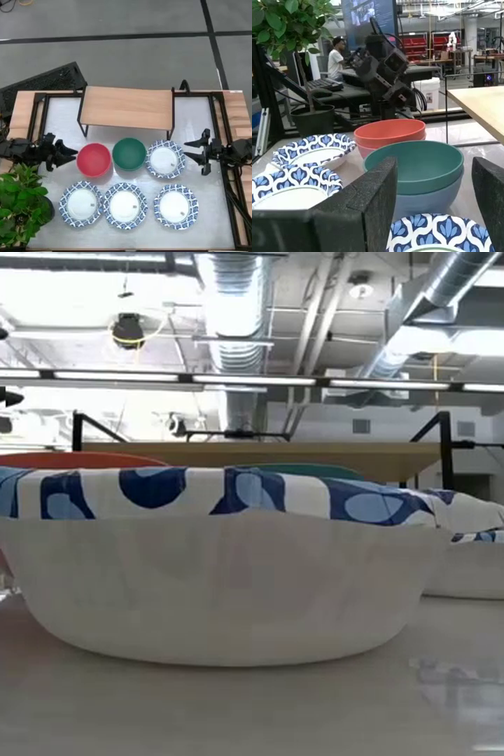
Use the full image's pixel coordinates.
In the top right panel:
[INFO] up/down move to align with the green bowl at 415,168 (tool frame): Down 15.6 centimeters
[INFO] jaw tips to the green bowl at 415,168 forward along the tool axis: 25.6 centimeters
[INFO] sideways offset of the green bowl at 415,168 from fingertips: Left 0.4 centimeters
